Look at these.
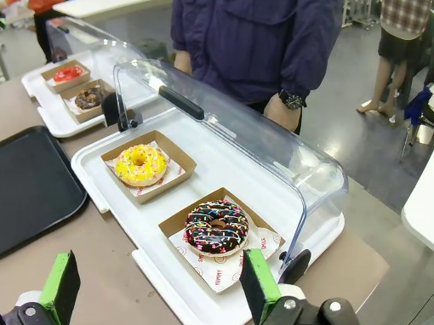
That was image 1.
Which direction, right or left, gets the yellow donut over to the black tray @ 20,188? left
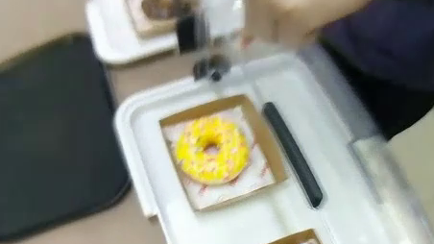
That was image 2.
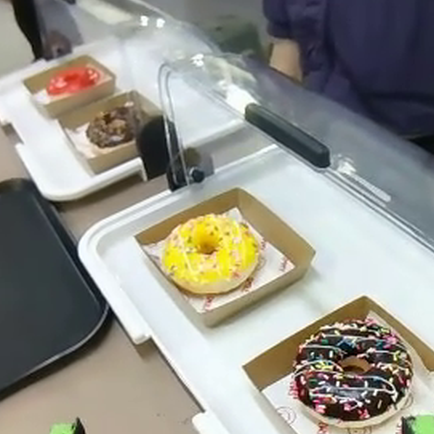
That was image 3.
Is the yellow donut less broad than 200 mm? yes
